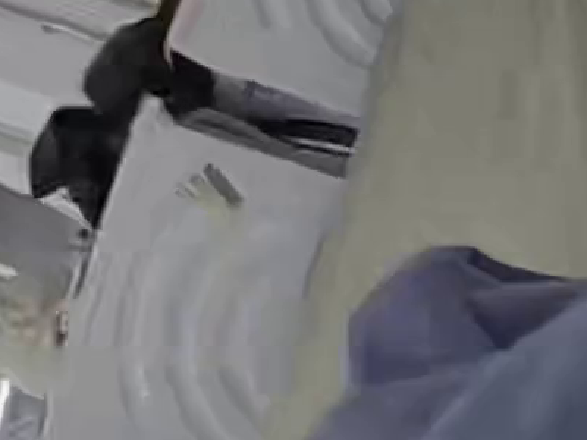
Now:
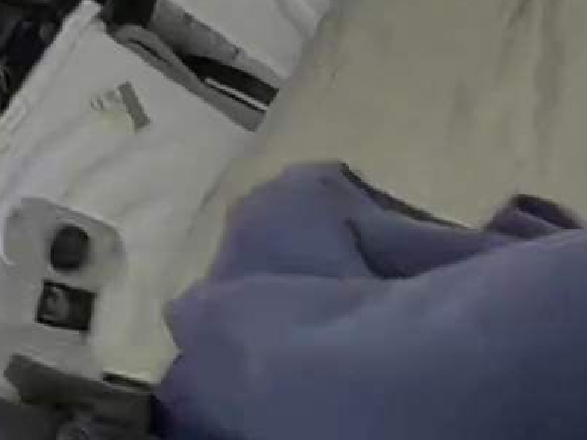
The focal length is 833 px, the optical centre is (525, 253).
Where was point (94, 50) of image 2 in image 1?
[168, 142]
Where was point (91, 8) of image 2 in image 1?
[154, 103]
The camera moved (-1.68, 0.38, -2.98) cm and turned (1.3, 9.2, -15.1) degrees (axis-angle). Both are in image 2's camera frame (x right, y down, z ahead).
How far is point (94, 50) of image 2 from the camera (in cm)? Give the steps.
In image 1: (168, 142)
Lens distortion: too large to triangulate
Depth by eye: about 112.6 cm
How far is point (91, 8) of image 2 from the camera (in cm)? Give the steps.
In image 1: (154, 103)
Lens distortion: too large to triangulate
Depth by eye: about 112.5 cm
